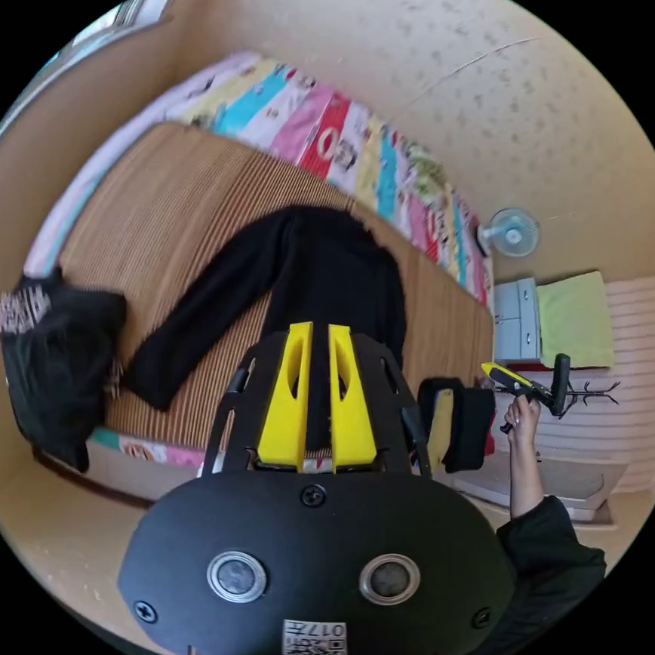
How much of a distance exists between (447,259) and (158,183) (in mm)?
1287

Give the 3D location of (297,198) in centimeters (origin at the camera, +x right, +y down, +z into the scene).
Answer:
(-9.1, -40.0, 58.4)

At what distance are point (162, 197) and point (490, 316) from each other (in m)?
1.910

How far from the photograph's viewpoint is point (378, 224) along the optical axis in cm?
76.3

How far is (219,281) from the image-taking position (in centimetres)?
45.2

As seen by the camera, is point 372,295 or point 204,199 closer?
point 204,199

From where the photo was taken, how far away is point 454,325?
1.001 metres

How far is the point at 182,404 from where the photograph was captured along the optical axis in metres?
0.397

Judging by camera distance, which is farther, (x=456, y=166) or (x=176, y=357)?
(x=456, y=166)

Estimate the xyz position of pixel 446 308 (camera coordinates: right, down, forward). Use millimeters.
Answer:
(595, -97, 969)

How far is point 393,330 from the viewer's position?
73.1cm

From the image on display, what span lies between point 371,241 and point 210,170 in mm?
568

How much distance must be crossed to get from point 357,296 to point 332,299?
91 millimetres

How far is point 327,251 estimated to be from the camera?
613 millimetres

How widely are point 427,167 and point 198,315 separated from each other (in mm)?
1383

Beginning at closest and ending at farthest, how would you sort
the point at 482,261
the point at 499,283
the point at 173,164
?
the point at 173,164 → the point at 482,261 → the point at 499,283

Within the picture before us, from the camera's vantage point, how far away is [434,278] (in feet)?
3.080

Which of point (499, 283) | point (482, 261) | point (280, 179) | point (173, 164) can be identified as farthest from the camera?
point (499, 283)

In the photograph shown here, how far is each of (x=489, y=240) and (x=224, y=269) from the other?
1848 millimetres

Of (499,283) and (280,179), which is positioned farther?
(499,283)

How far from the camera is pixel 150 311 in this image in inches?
14.67

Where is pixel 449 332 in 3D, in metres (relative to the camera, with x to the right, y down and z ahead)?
(0.609, 0.023, 0.965)

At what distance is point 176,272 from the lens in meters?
0.406
